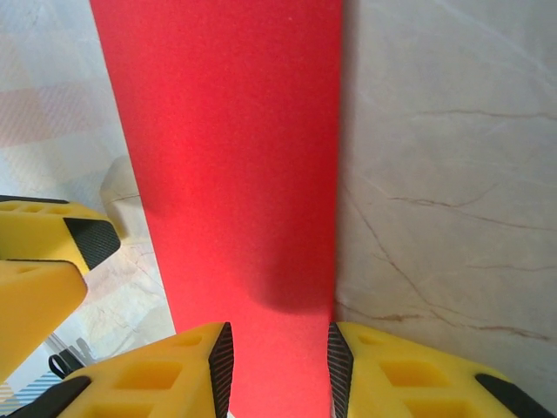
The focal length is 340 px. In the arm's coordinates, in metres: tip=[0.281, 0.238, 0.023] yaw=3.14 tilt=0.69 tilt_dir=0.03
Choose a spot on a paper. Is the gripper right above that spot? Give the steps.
Paper: at (235, 157)
Spot straight below the gripper: (304, 315)
Offset right in the picture ~ -0.023 m
Offset up in the picture ~ 0.044 m
Picture right, in the arm's axes = (cos(yaw), sin(yaw)) = (cos(3.14), sin(3.14)) = (-1.000, 0.002)
Picture up, in the arm's axes = (-sin(yaw), cos(yaw)) = (-0.002, -1.000)
Move = offset right * picture right + offset up * picture up = -0.023 * (-1.000, 0.002) + 0.044 * (-0.002, -1.000) = (0.023, -0.044) m
New position = tip + move = (0.281, 0.238) + (0.023, -0.044) = (0.304, 0.194) m
Distance to move = sqrt(0.023**2 + (-0.044)**2) = 0.050 m
Lined up (within 0.02 m)? 0.050 >= 0.02, so no
